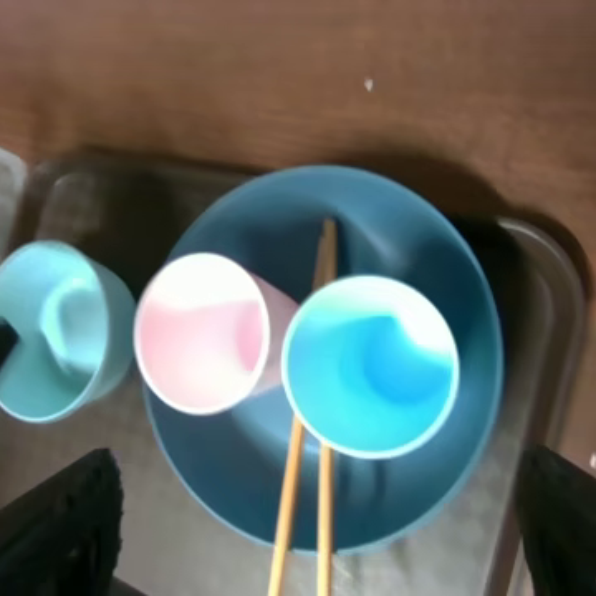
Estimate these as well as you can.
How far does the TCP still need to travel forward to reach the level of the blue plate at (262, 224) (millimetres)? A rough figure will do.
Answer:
243 millimeters ahead.
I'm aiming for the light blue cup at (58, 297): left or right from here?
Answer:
From what I can see, left.
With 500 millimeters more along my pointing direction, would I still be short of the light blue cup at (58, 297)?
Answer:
No
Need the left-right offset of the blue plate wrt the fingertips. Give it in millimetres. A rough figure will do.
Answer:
Just about 28 millimeters left.
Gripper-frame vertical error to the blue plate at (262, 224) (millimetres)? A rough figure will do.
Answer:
It's 25 millimeters down in the gripper's frame.
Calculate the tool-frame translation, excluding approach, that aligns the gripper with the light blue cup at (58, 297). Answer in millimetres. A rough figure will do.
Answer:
You'd move 190 millimeters left and 99 millimeters down.
